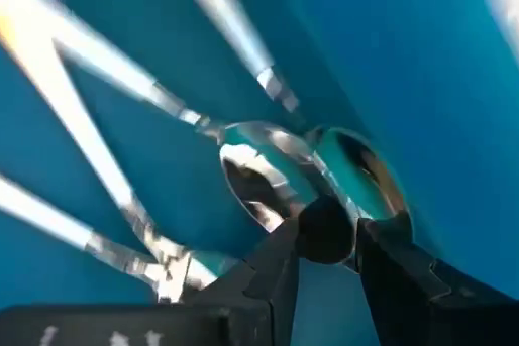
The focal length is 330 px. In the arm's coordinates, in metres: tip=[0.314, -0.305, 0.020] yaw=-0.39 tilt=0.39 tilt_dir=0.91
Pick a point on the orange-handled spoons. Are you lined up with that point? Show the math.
Orange-handled spoons: pixel (361, 176)
Spot straight below the gripper: (335, 234)
Error right in the image ≈ 0.008 m
Error up in the image ≈ 0.020 m
Image right, in the arm's axes = (cos(yaw), sin(yaw)) = (cos(-0.39), sin(-0.39)) = (0.925, -0.380)
Image up, in the arm's axes = (-sin(yaw), cos(yaw)) = (0.380, 0.925)
Move = error right × image right + error up × image up = 0.008 × (0.925, -0.380) + 0.020 × (0.380, 0.925) = (0.015, 0.015) m
New position = tip + move = (0.314, -0.305) + (0.015, 0.015) = (0.329, -0.290) m
Distance to move = √(0.015² + 0.015²) = 0.021 m
Lined up (within 0.02 m)? 0.021 ≥ 0.02, so no
